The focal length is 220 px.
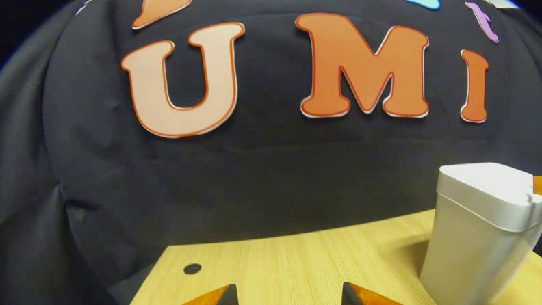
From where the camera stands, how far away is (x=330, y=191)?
52.8 centimetres

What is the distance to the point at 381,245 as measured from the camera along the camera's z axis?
46.5 cm

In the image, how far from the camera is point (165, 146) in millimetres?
483

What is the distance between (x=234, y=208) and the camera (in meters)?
0.530

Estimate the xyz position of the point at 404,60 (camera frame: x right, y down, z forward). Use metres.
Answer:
(0.317, -0.284, 0.432)

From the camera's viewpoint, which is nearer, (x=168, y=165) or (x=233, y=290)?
(x=233, y=290)

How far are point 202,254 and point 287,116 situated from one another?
46.8 cm

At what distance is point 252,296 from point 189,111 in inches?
18.56

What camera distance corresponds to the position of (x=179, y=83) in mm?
439

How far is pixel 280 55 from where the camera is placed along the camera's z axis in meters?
0.433

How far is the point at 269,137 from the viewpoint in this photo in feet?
1.594

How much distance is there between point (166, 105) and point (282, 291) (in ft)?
1.731

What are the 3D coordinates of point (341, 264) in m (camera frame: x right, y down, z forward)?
(0.163, 0.291, 0.427)

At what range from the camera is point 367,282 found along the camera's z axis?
35.3 centimetres

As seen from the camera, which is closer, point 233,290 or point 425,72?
point 233,290

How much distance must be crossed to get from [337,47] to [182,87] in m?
0.347

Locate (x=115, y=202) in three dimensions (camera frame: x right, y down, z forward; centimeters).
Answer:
(-44.6, 12.9, 49.4)

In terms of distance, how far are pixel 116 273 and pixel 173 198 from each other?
0.365 m

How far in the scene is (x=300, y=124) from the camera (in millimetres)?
481

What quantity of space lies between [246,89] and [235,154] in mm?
167

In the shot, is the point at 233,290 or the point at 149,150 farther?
the point at 149,150
